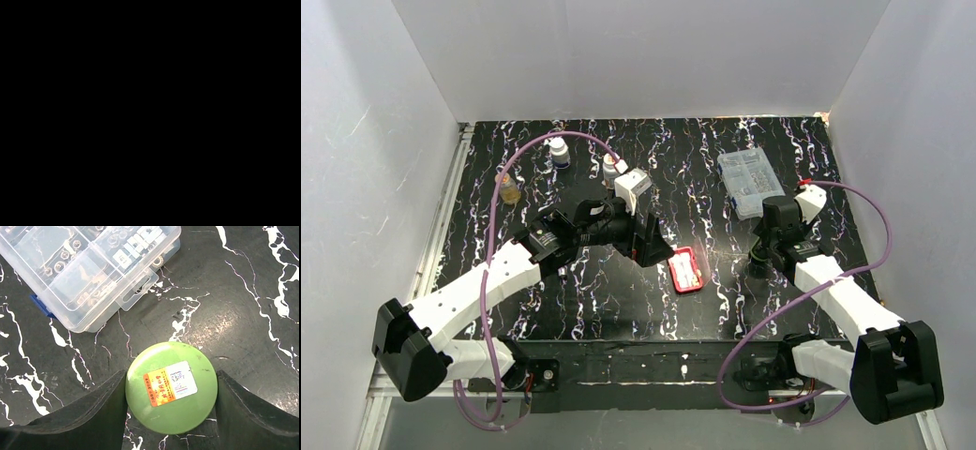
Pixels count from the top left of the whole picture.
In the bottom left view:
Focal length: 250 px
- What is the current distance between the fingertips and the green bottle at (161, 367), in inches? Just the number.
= 0.7
